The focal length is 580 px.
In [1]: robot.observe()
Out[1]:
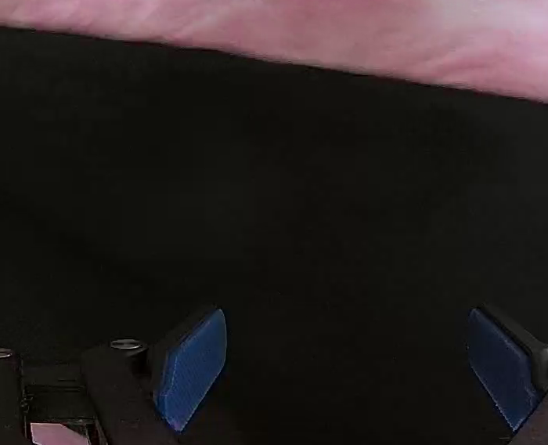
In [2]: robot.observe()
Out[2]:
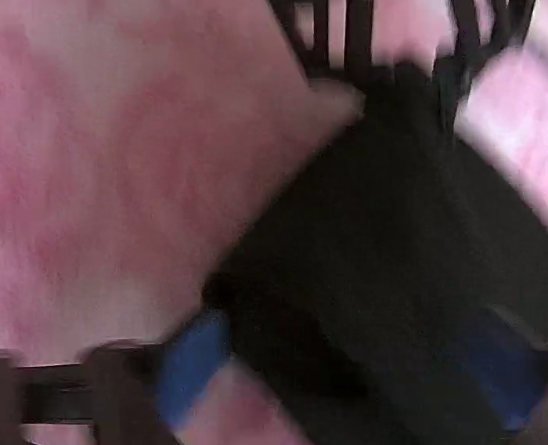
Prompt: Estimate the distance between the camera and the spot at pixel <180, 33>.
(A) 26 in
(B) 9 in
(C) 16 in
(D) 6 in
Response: B

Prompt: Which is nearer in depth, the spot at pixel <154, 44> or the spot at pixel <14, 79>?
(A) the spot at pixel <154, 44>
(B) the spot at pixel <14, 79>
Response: B

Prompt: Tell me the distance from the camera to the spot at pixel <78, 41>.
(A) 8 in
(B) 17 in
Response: A

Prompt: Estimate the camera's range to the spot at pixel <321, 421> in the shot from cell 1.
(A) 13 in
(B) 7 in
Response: B

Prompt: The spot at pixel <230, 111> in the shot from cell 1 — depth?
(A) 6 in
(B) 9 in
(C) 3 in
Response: B

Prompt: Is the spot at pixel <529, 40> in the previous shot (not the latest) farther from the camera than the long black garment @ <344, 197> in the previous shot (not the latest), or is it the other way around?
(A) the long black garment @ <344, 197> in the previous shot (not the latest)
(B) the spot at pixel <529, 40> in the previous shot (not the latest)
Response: B

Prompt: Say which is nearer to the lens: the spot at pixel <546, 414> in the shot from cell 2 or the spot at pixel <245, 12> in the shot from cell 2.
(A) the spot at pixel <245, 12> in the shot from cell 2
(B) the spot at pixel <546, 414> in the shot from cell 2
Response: B

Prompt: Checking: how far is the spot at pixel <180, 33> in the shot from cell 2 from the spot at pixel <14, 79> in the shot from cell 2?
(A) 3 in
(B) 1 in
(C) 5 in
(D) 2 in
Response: A

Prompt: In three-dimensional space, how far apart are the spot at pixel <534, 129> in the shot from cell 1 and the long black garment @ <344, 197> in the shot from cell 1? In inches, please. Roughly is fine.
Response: 3 in

